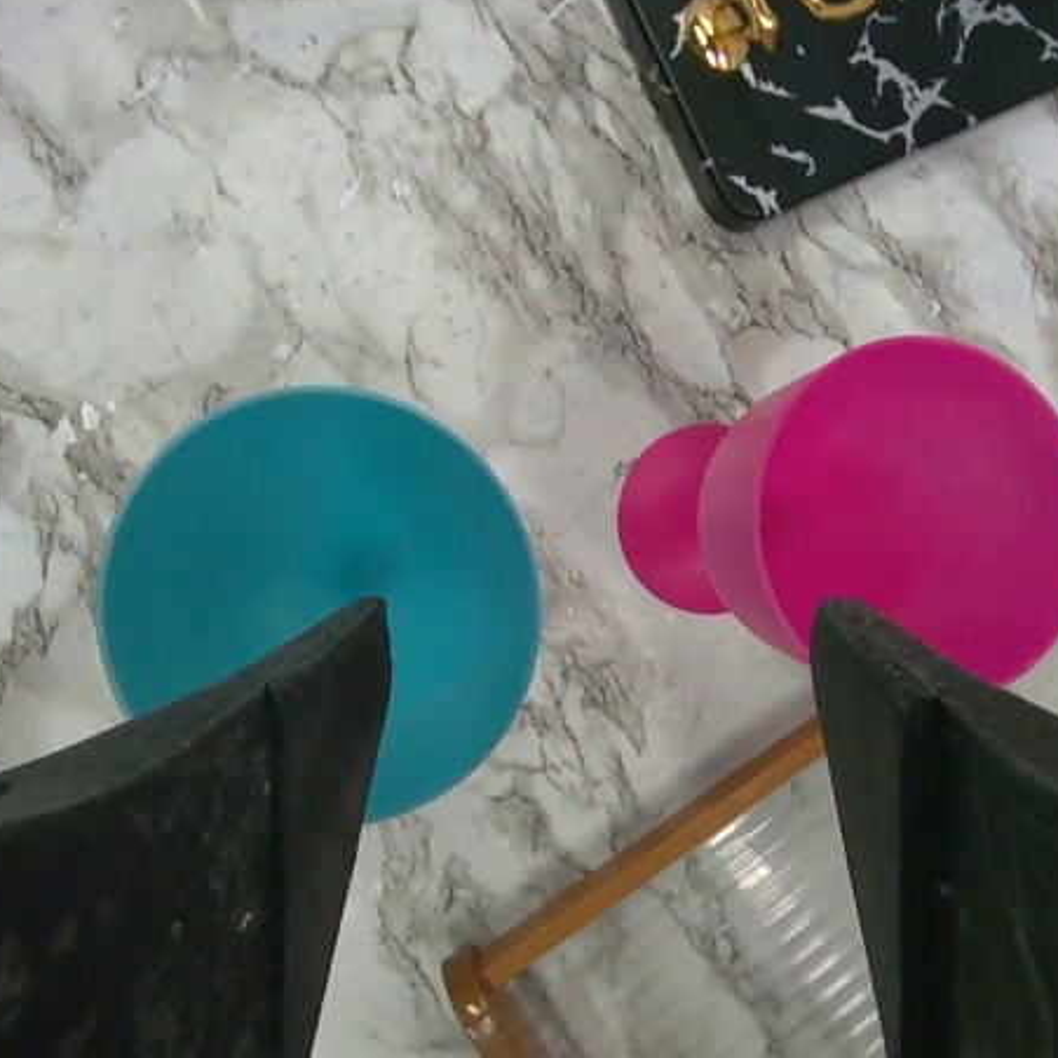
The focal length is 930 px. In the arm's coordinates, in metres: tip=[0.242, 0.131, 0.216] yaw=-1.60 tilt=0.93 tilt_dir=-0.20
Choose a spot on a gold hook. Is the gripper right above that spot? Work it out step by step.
Gold hook: pixel (721, 26)
Where the gripper would land: (496, 563)
Gap right in the picture ≈ 0.081 m
Gap up in the picture ≈ 0.200 m
Picture right, in the arm's axes = (cos(yaw), sin(yaw)) = (cos(-1.60), sin(-1.60)) = (-0.029, -1.000)
Picture up, in the arm's axes = (-sin(yaw), cos(yaw)) = (1.000, -0.029)
Move = gap right * picture right + gap up * picture up = 0.081 * (-0.029, -1.000) + 0.200 * (1.000, -0.029) = (0.198, -0.087) m
New position = tip + move = (0.242, 0.131) + (0.198, -0.087) = (0.440, 0.044) m
Distance to move = sqrt(0.198^2 + (-0.087)^2) = 0.216 m
Lined up (within 0.02 m)? 0.216 >= 0.02, so no
